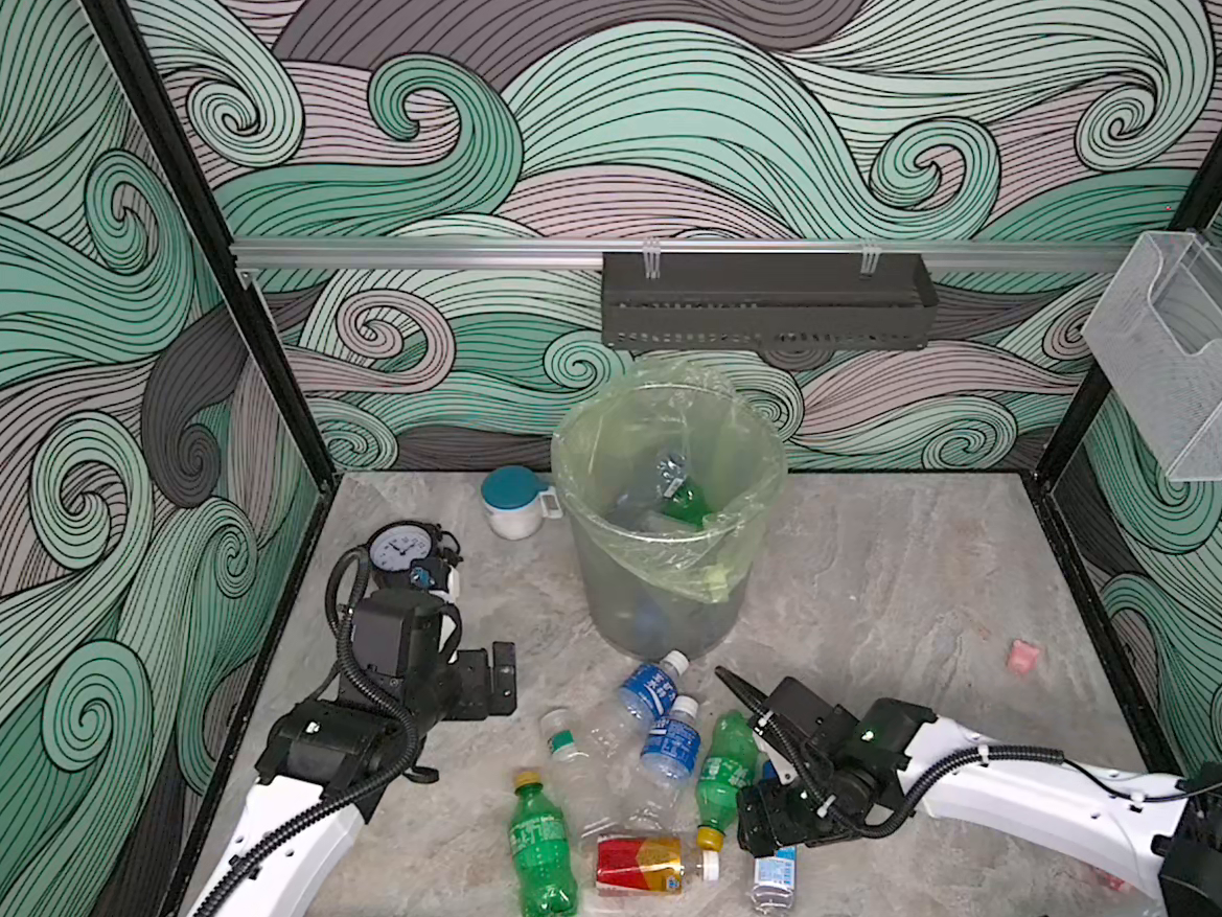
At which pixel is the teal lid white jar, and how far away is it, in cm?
(516, 503), 109.3 cm
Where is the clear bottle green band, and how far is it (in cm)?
(586, 786), 89.4 cm
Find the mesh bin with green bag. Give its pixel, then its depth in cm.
(675, 591), 84.5 cm
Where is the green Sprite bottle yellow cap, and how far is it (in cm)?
(545, 877), 78.4 cm
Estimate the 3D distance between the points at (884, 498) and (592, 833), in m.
0.700
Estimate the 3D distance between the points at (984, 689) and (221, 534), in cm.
101.8
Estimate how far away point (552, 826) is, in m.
0.823
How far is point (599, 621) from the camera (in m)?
1.045
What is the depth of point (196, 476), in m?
0.942
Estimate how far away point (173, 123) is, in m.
0.845
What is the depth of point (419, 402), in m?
1.161
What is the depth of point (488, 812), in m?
0.885
